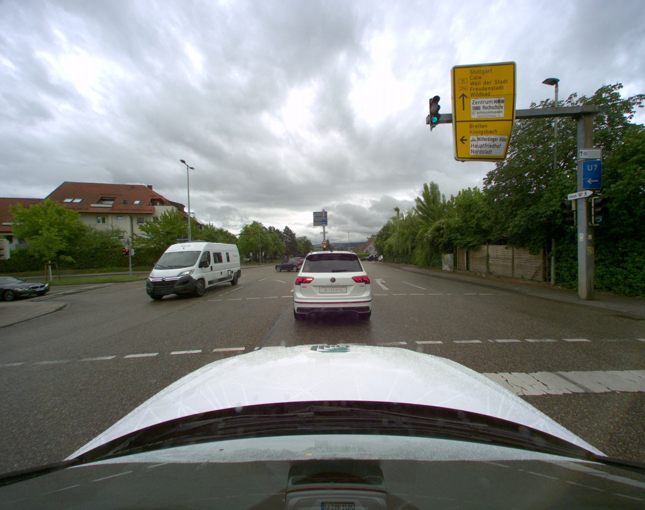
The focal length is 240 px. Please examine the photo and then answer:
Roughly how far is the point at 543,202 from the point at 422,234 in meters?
12.1

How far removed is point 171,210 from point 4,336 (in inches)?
1342

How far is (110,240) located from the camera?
33060 mm

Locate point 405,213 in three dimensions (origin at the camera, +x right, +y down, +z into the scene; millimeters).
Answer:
(10712, -5389, 32720)

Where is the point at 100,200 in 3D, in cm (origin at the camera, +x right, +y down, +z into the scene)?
(-3653, -846, 3890)

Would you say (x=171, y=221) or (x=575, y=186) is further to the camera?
(x=171, y=221)

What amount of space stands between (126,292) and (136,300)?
549 cm

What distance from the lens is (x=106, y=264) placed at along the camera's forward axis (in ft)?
105

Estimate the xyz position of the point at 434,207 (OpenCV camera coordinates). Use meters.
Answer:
(9.46, -3.99, 21.20)

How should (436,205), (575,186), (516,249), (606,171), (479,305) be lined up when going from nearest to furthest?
1. (479,305)
2. (606,171)
3. (575,186)
4. (516,249)
5. (436,205)

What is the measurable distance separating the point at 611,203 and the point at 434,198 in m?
15.2

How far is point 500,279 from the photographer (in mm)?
13426

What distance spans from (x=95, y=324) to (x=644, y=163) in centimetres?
1519

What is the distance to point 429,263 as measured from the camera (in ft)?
77.1

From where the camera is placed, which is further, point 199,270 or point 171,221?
point 171,221

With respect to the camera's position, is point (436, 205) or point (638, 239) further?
point (436, 205)

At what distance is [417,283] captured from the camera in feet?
42.0

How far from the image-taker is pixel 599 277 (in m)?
8.77

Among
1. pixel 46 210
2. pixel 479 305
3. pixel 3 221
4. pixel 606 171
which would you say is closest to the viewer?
pixel 479 305

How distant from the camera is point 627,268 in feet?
25.9

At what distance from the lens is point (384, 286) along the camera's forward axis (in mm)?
11374

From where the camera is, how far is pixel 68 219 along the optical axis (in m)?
30.9

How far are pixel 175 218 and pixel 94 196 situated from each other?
53.6 ft
